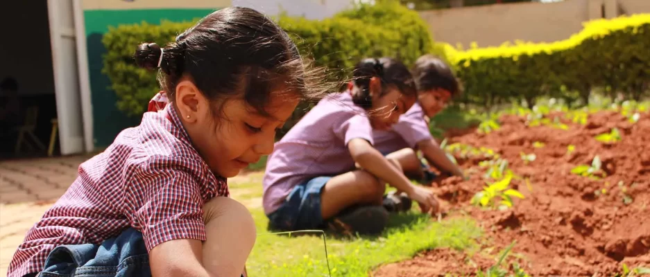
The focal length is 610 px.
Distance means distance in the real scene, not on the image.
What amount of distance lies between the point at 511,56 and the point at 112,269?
32.2 feet

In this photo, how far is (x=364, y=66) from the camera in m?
3.76

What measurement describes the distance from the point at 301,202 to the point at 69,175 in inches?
149

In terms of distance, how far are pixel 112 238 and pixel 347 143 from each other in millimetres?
1931

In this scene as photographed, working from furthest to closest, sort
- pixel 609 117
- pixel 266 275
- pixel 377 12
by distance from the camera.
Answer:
pixel 377 12 → pixel 609 117 → pixel 266 275

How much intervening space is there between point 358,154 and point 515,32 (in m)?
13.9

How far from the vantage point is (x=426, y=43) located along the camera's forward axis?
10320 millimetres

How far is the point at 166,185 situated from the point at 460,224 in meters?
2.41

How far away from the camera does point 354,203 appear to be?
141 inches

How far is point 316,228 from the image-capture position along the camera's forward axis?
3604 millimetres

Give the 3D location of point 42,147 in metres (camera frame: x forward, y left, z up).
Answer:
(9.84, 4.56, -0.15)

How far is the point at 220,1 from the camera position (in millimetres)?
8734

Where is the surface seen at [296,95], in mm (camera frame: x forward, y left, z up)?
(1841, 86, 129)

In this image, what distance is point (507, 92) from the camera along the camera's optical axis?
10.6 meters

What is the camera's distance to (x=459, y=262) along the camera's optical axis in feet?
9.70

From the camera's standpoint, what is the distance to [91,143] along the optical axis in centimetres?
809

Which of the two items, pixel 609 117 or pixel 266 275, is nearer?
pixel 266 275

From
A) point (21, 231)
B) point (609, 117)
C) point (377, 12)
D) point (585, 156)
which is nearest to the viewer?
point (21, 231)

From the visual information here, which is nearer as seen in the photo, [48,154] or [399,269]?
[399,269]

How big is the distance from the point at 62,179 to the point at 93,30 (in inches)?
112

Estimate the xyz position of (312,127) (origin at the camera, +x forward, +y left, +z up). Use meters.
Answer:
(3.67, 0.08, 0.07)

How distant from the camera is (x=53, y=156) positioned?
8.49m
